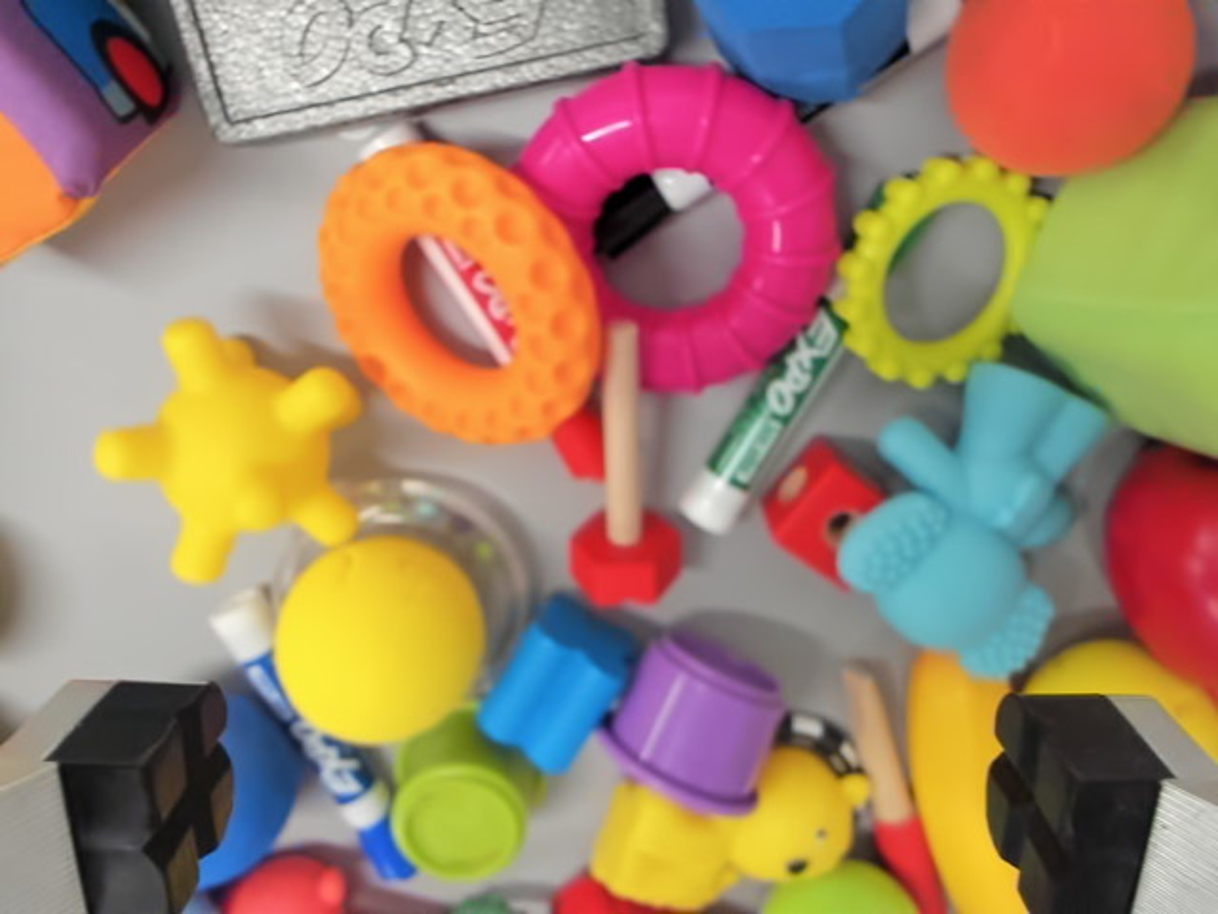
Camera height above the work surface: 302 mm
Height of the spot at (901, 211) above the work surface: 26 mm
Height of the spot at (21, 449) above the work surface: 0 mm
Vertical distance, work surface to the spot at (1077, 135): 41 mm
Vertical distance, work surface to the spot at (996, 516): 35 mm
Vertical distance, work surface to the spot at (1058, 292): 33 mm
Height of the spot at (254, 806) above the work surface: 43 mm
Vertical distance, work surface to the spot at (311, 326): 0 mm
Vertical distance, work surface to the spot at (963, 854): 36 mm
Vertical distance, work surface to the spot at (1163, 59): 45 mm
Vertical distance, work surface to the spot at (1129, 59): 47 mm
